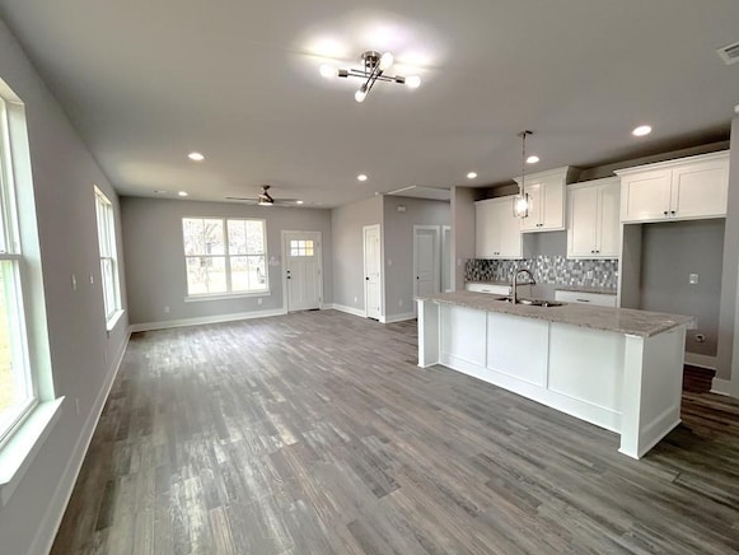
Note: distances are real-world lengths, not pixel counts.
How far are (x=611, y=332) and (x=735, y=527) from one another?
4.24ft

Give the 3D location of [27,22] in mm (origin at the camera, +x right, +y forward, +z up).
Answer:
(-1733, 1805, 1291)

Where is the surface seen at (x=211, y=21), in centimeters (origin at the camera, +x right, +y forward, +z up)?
(-81, 181, 132)

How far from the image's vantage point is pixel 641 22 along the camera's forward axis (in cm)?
183

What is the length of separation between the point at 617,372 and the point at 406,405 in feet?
5.88

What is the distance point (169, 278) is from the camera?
7184 millimetres

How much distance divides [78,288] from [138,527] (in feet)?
6.42

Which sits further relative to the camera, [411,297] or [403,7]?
[411,297]

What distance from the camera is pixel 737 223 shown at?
324cm

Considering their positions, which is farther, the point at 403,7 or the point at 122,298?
the point at 122,298

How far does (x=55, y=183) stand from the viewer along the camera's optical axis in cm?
247

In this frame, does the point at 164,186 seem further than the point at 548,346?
Yes

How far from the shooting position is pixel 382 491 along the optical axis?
2.11 metres

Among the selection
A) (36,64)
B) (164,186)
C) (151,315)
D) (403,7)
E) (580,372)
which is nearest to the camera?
(403,7)

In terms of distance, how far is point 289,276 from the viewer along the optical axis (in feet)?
27.8

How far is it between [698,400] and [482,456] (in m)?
2.51

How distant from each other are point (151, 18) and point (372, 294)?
20.4 feet

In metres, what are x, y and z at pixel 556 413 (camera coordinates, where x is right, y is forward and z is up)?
(1.70, 3.08, -1.23)

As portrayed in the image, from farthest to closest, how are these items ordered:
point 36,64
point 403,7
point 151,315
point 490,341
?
point 151,315
point 490,341
point 36,64
point 403,7

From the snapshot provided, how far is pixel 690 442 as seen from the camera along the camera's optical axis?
256 cm

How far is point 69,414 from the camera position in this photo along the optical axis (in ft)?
7.68

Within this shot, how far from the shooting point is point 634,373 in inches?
95.8

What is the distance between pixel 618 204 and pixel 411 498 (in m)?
4.49
